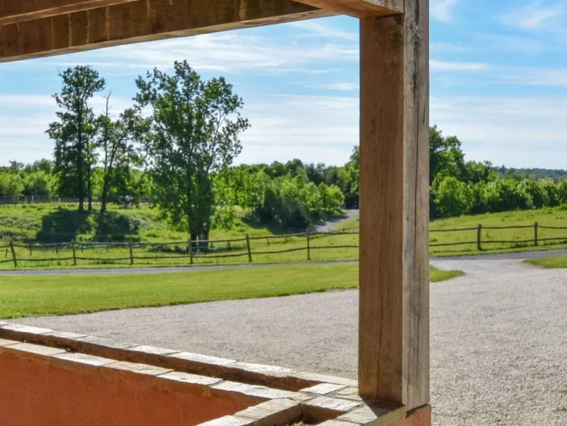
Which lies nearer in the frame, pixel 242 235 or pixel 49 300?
pixel 49 300

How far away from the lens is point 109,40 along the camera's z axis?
522 centimetres

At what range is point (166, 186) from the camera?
121 ft

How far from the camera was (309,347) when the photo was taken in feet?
30.6

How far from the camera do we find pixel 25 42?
226 inches

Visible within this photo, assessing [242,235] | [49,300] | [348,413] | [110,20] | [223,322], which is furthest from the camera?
[242,235]

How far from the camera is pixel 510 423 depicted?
20.1 feet

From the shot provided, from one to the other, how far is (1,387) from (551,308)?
8.93 meters

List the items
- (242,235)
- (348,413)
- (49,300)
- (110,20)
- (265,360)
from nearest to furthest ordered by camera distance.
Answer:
(348,413) → (110,20) → (265,360) → (49,300) → (242,235)

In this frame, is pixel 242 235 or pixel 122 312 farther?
pixel 242 235

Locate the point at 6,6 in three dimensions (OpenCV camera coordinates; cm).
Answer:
(-177, -132, 486)

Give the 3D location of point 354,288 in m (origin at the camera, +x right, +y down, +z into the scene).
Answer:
(1.50, 1.59, 16.16)

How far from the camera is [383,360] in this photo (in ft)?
13.0

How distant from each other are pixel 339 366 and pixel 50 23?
4599mm

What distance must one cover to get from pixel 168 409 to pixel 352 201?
233ft

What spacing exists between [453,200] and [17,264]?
35.5 metres

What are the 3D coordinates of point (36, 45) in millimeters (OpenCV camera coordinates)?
(-1833, -1236, 5651)

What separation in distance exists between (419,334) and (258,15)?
1.98 metres

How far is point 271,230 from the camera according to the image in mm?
49623

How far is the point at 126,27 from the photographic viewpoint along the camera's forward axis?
510cm

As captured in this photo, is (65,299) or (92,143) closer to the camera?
(65,299)

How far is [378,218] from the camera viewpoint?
154 inches

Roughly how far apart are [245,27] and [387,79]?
111 cm
